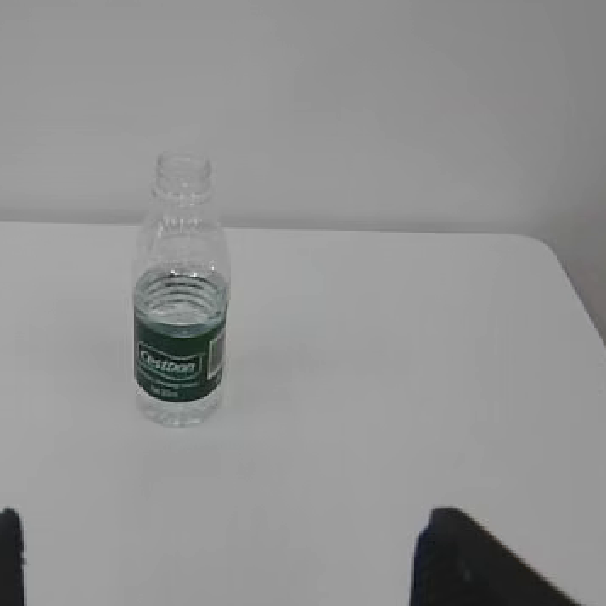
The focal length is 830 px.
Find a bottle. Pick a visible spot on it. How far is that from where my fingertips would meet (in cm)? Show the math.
Where the fingertips would meet: pixel (213, 540), depth ≈ 12.1 cm
Bottle: pixel (180, 292), depth ≈ 48.2 cm
Ahead = object depth - fingertip depth = 48.2 - 12.1 = 36.1 cm
Right of the fingertips ≈ -2.3 cm
Down from the fingertips ≈ -6.8 cm
Distance = √(ahead² + right² + down²) = √(36.1² + (-2.3)² + (-6.8)²) = 36.8 cm
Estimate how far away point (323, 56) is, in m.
0.645
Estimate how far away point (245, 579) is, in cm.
45.7
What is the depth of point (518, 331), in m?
0.644
